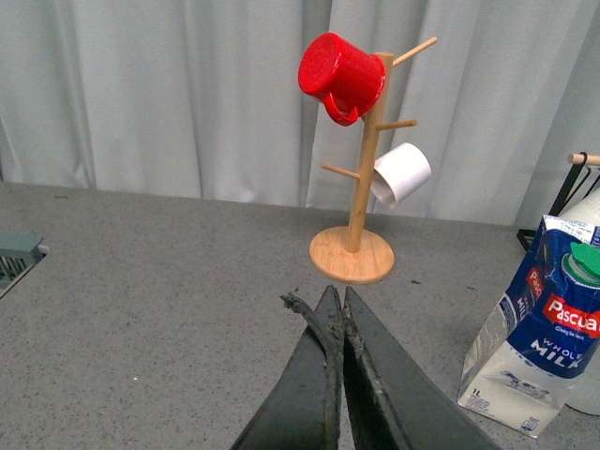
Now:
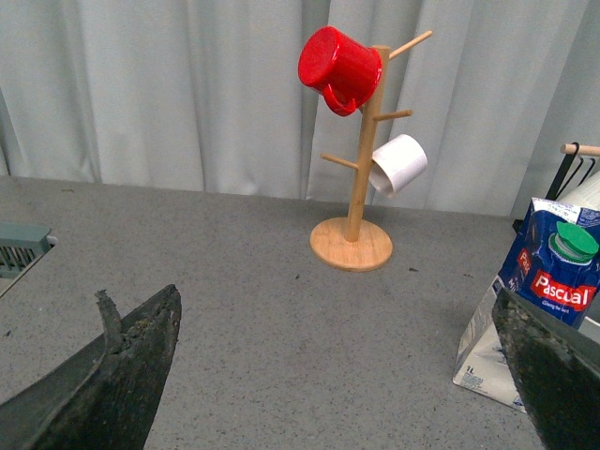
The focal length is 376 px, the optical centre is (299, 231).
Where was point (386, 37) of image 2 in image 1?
[390, 44]
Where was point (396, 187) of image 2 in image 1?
[398, 197]
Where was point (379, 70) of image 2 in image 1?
[382, 78]
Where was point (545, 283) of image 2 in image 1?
[558, 308]
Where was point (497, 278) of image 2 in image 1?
[505, 297]
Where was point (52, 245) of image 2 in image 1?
[44, 254]
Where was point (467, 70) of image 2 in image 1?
[471, 77]
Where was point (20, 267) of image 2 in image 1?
[10, 277]
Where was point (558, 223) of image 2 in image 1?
[572, 244]
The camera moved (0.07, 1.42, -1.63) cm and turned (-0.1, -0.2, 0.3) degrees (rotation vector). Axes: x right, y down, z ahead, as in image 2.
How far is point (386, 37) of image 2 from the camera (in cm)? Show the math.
Match in image 1: (390, 44)
Lens distortion: small
Without the rotation = (390, 44) rotated by (0.1, 0.2, -0.3) degrees = (390, 43)
Shift in y = 43 - 37 = 6 px, too small to triangulate
Depth ≈ 57.0 cm
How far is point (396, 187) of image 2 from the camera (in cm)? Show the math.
Match in image 1: (398, 197)
Lens distortion: small
Without the rotation = (398, 197) rotated by (0.1, 0.2, -0.3) degrees = (399, 196)
Shift in y = 196 - 187 = 9 px, too small to triangulate
Depth ≈ 51.8 cm
